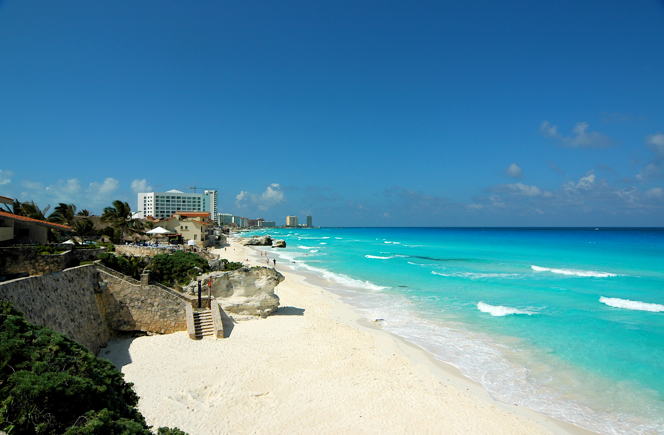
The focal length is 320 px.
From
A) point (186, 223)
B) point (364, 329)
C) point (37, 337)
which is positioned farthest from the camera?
point (186, 223)

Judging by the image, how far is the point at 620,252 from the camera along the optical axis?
5719 centimetres

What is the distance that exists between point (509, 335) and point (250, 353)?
12368 millimetres

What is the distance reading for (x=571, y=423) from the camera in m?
8.86

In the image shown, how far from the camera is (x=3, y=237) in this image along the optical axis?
46.3 ft

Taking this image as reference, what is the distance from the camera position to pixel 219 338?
12.9 meters

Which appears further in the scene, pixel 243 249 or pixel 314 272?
pixel 243 249

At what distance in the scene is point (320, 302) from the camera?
21016 mm

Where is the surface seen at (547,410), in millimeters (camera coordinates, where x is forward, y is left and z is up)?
(9367, -6385, -5740)

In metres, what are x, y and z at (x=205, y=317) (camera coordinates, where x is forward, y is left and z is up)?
(13.75, 5.50, -4.35)

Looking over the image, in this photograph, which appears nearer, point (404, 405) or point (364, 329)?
point (404, 405)

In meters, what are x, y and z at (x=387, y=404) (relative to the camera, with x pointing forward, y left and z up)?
(9.20, -1.63, -5.44)

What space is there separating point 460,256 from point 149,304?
50087 mm

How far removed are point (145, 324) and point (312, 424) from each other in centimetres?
846

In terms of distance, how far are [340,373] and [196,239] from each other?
139 ft

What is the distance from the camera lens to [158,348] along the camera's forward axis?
11.6 m

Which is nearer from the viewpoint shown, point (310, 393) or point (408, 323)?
point (310, 393)

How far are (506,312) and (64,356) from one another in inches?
815

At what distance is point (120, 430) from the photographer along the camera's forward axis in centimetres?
425

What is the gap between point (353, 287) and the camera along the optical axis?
27.1 meters

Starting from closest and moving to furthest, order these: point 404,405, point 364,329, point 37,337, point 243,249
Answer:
point 37,337, point 404,405, point 364,329, point 243,249

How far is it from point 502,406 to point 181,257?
16629mm

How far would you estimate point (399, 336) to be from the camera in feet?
49.8
